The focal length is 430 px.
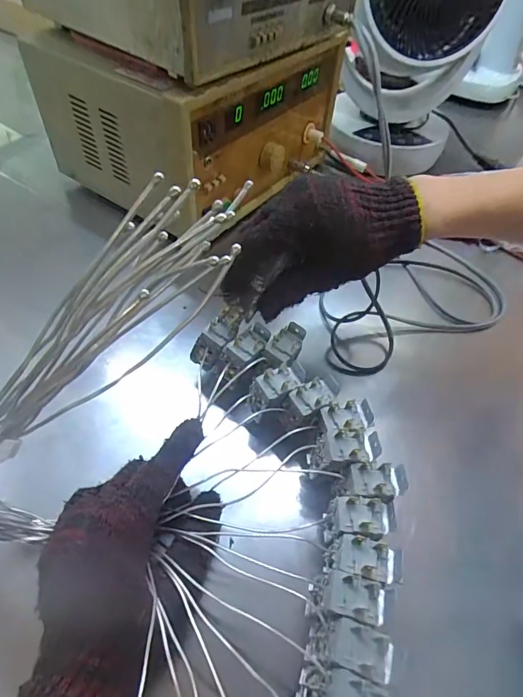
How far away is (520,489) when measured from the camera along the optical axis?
52.7cm

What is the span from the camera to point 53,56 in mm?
448

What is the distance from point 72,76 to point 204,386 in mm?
358

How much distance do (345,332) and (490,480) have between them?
27.7 centimetres

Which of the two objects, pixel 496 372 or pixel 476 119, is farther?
pixel 476 119

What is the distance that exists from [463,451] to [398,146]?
0.45 m

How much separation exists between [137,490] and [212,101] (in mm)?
367

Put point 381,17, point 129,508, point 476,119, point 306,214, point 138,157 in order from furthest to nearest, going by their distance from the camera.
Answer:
point 476,119
point 381,17
point 138,157
point 306,214
point 129,508

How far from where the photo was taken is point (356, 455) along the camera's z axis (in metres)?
0.30

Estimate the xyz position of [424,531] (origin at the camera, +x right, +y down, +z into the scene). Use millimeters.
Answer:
(201, 227, 526)

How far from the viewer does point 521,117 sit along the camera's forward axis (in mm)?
897

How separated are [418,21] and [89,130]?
0.47 metres

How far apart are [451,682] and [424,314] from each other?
397 mm

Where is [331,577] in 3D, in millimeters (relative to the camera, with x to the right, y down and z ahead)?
(43, 140, 260)

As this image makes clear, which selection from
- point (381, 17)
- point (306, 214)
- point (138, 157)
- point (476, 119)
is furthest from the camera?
point (476, 119)

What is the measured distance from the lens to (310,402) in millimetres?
331

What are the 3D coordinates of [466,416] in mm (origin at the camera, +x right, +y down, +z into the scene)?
(268, 89, 558)

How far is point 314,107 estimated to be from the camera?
2.049 ft

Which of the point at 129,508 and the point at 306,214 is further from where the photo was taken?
the point at 306,214

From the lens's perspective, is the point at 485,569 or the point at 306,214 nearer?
the point at 306,214

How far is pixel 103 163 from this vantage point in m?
0.52

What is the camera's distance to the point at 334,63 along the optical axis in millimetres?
592

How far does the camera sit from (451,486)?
541 mm
